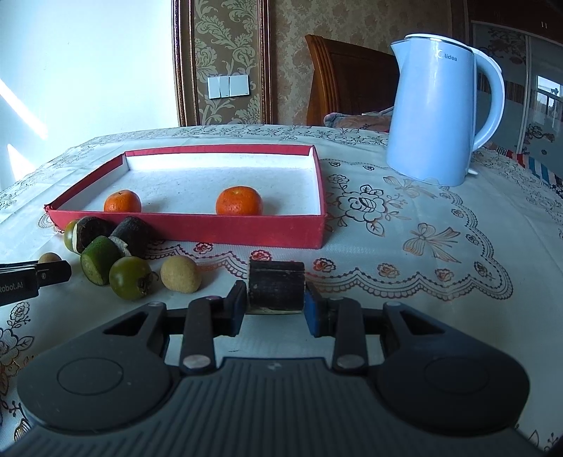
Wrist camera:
Question: What is the true 3D distance from pixel [208, 232] to the oranges at [239, 201]?
a. 3.9 cm b. 1.9 cm
Answer: a. 3.9 cm

Question: Which of pixel [171, 120] and the oranges at [239, 201] is the camera farther from?
a. the oranges at [239, 201] b. pixel [171, 120]
Answer: b. pixel [171, 120]

Question: What's the straight distance from pixel [278, 246] over to pixel [322, 201]?
a. 5.5 cm b. 7.7 cm c. 15.3 cm d. 10.9 cm
Answer: a. 5.5 cm

Question: Please report the distance between the lens and pixel [208, 232].
a. 93.7 cm b. 45.4 cm c. 22.0 cm
Answer: c. 22.0 cm

Question: How far is pixel [308, 143] from pixel [296, 25]?
a. 95.0 cm b. 153.4 cm
Answer: a. 95.0 cm

